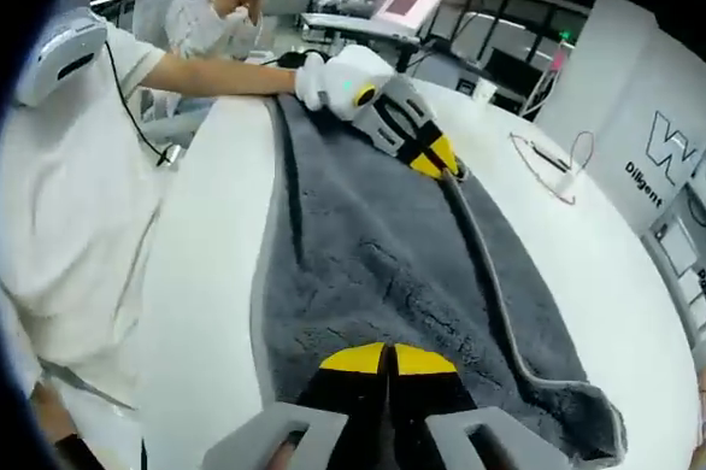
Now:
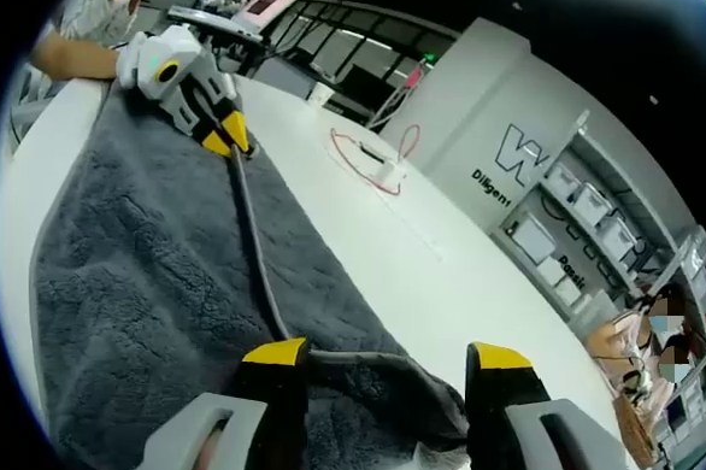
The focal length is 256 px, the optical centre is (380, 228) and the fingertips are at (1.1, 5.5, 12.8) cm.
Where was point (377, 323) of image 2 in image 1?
[574, 351]
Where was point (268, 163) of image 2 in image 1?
[479, 187]
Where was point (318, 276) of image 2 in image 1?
[538, 310]
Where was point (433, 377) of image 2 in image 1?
[611, 402]
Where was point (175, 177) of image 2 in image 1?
[399, 209]
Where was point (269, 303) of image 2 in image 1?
[508, 338]
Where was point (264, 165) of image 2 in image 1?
[477, 190]
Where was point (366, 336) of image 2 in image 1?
[567, 363]
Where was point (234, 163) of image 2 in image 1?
[451, 189]
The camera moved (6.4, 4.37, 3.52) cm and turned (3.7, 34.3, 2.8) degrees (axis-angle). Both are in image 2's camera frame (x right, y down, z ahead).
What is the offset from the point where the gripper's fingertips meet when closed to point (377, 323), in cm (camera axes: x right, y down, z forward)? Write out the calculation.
Same point in image 1: (574, 351)
Lens distortion: too large to triangulate
Depth ≈ 19.2 cm
Right of the camera ≈ -0.2 cm
Down from the camera ≈ 7.5 cm
Offset = (right, down, depth) − fingertips = (-0.2, 7.5, 19.2) − (1.1, 5.5, 12.8) = (-1.3, 2.0, 6.4) cm
If I closed now, would that point be between the fingertips? no
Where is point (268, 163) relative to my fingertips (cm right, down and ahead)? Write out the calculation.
Same point in image 1: (479, 187)
Lens distortion: too large to triangulate
Depth ≈ 27.4 cm
Right of the camera ≈ -13.3 cm
Down from the camera ≈ -7.7 cm
Offset = (right, down, depth) − fingertips = (-13.3, -7.7, 27.4) − (1.1, 5.5, 12.8) = (-14.4, -13.2, 14.6) cm
If I closed now, would that point be between the fingertips? no
